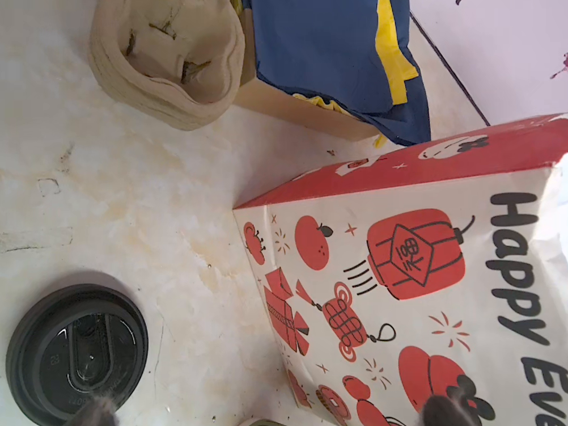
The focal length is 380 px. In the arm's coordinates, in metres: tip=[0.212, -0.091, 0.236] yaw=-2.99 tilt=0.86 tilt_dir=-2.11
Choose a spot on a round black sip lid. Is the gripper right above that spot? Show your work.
Round black sip lid: at (79, 345)
Spot straight below the gripper: (80, 328)
Gap right in the picture ≈ -0.001 m
Gap up in the picture ≈ -0.010 m
Picture right, in the arm's axes = (cos(yaw), sin(yaw)) = (cos(-2.99), sin(-2.99)) = (-0.989, -0.151)
Picture up, in the arm's axes = (-sin(yaw), cos(yaw)) = (0.151, -0.989)
Move = gap right × picture right + gap up × picture up = -0.001 × (-0.989, -0.151) + (-0.010) × (0.151, -0.989) = (-0.001, 0.010) m
Target = tip + move = (0.212, -0.091) + (-0.001, 0.010) = (0.211, -0.081) m
Distance to move = √((-0.001)² + 0.010²) = 0.010 m
Lined up (within 0.02 m)? 0.010 < 0.02, so yes
